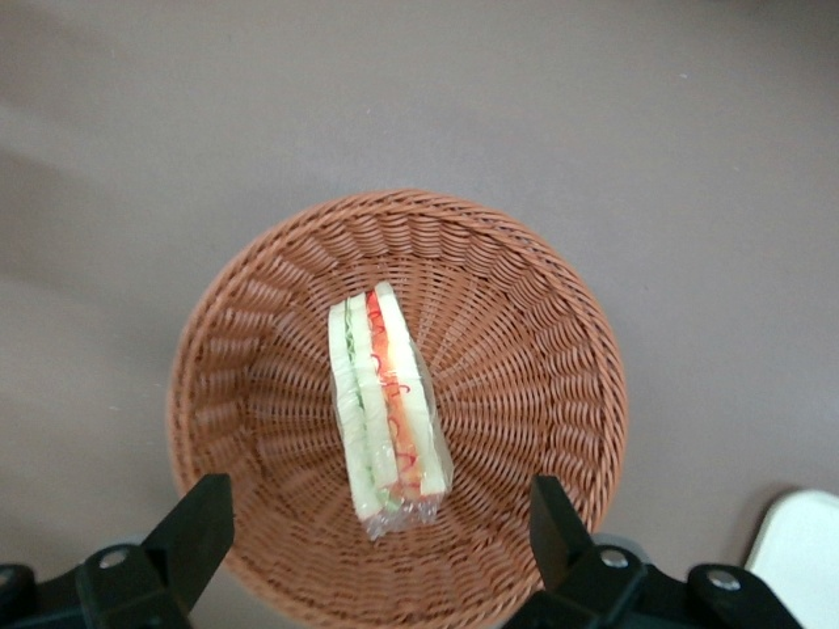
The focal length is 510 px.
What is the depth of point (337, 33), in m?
0.364
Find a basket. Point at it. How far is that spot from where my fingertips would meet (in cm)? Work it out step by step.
Where the fingertips would meet: pixel (385, 484), depth ≈ 16.3 cm
Basket: pixel (511, 333), depth ≈ 36.0 cm
Forward = object depth - fingertip depth = 36.0 - 16.3 = 19.7 cm
Right of the fingertips ≈ 7.5 cm
Down from the fingertips ≈ -4.4 cm
Distance = √(forward² + right² + down²) = √(19.7² + 7.5² + (-4.4)²) = 21.5 cm
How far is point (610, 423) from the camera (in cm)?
32.0
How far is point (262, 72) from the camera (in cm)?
36.3
